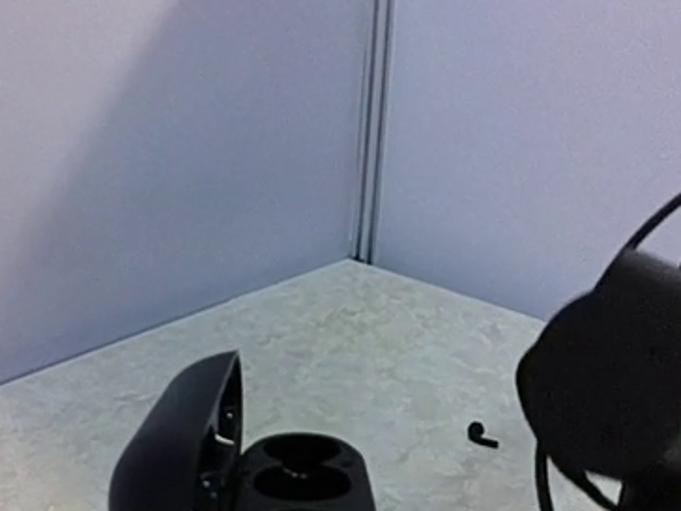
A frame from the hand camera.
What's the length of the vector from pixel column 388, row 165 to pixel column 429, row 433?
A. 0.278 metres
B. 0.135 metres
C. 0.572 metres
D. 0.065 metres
C. 0.572 metres
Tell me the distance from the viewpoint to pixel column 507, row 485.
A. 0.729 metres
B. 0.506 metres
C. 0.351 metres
B. 0.506 metres
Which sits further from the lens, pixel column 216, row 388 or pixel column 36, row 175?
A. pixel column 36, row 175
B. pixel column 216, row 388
A. pixel column 36, row 175
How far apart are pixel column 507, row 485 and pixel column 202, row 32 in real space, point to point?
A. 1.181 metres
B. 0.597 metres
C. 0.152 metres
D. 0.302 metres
B. 0.597 metres
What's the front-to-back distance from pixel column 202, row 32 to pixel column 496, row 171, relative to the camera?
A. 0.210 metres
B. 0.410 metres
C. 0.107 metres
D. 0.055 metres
A. 0.210 metres
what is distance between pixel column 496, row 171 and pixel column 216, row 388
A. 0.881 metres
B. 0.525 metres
A. 0.881 metres
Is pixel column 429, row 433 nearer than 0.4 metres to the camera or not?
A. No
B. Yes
A. No
